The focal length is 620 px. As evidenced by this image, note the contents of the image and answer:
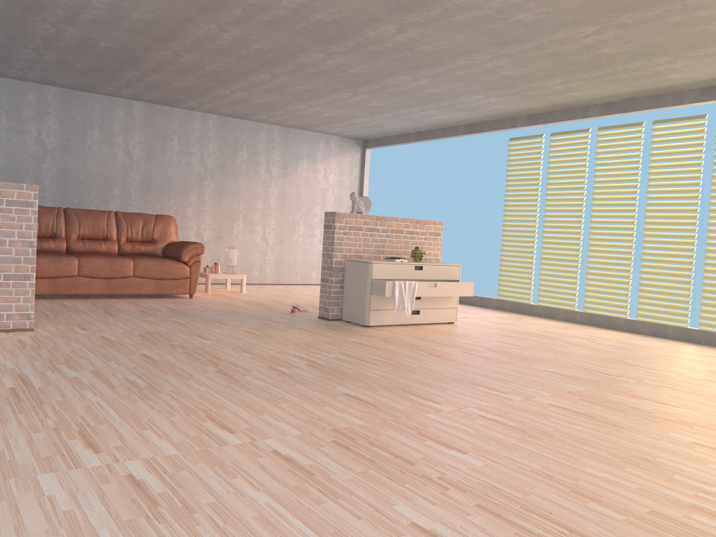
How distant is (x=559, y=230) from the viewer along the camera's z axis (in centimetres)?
736

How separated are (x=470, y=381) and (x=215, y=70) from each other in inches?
176

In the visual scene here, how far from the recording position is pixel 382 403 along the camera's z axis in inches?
123

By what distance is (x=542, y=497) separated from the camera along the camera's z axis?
205 centimetres

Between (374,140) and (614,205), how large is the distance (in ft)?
15.0

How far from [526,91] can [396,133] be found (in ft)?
10.9

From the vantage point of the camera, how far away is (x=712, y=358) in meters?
5.16

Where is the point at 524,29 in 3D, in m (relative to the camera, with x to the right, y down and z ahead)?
(1.25, -1.81, 4.68)

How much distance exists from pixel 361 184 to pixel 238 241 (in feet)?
8.01

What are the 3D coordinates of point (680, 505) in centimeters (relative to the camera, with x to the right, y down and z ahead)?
(107, 79, 205)

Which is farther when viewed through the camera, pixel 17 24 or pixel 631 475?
pixel 17 24

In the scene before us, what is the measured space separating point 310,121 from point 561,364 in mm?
5800

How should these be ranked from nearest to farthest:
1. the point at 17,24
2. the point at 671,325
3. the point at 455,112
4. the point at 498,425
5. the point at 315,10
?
1. the point at 498,425
2. the point at 315,10
3. the point at 17,24
4. the point at 671,325
5. the point at 455,112

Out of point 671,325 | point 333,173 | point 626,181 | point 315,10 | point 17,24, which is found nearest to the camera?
point 315,10

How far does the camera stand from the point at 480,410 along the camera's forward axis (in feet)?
10.2

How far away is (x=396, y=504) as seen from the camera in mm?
1929

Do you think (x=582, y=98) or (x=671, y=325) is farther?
(x=582, y=98)

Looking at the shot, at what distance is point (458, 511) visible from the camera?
1.91m

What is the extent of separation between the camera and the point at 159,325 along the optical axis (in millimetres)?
5106

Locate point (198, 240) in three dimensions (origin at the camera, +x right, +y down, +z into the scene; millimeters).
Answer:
(-2302, -400, 8974)

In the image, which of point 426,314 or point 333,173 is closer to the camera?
point 426,314

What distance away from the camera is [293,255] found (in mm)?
9905

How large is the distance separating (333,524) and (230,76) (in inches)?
229
